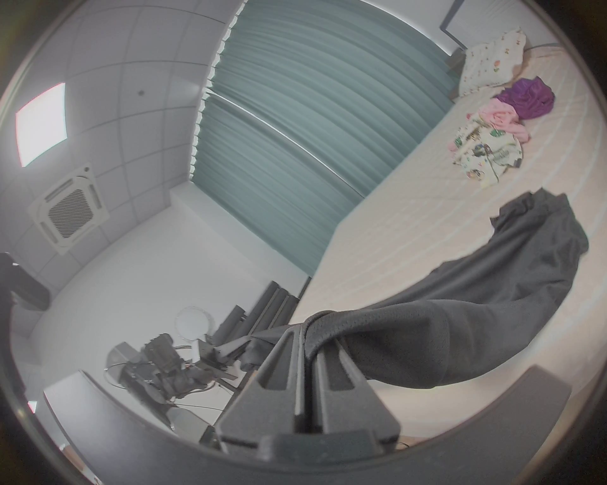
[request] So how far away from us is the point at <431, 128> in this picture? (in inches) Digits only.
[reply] 41.5
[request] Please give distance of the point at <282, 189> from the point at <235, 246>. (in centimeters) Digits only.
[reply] 115.1
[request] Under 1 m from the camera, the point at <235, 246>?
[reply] no
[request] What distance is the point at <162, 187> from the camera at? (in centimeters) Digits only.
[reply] 212.2
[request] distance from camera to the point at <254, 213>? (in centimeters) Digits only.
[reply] 251.2
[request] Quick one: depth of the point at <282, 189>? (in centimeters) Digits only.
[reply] 207.6
